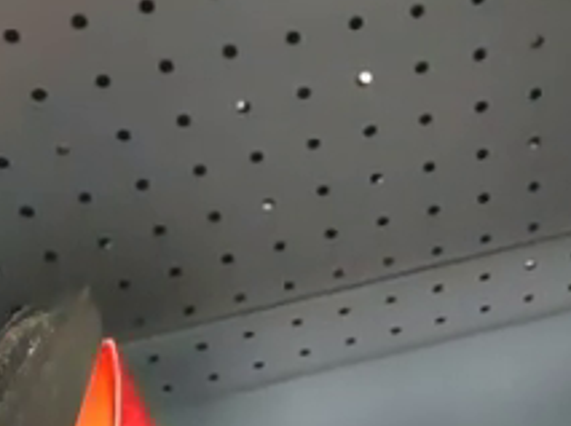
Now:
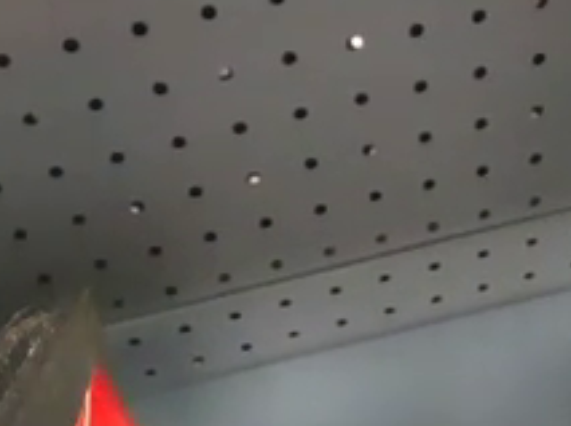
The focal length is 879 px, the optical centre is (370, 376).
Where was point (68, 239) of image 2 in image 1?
[94, 261]
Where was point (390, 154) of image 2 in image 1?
[396, 182]
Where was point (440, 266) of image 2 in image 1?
[444, 288]
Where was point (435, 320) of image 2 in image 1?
[440, 339]
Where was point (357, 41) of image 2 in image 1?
[366, 77]
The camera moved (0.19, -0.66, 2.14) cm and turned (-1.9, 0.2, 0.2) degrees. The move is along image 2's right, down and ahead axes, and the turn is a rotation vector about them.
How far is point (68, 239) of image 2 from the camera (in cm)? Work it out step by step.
In image 1: (94, 261)
Lens distortion: small
Corrected for the turn = (94, 261) rotated by (1.9, -0.2, -0.2) degrees = (89, 232)
Shift in x = 89 - 68 = 21 px
Pixels from centre = 89 - 370 = -281 px
Depth = (focal length * move right - pixels from centre * move ahead) / shift = (879 * 0.19 - (-281) * 2.14) / 21 = (167.01 - (-601.34)) / 21 = 768.35 / 21 = 36.6 cm
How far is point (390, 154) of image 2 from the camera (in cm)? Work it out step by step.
In image 1: (396, 182)
Lens distortion: small
Corrected for the turn = (396, 182) rotated by (1.9, -0.2, -0.2) degrees = (392, 151)
Shift in y = 151 - 154 = -3 px, too small to triangulate
Depth ≈ 38.3 cm
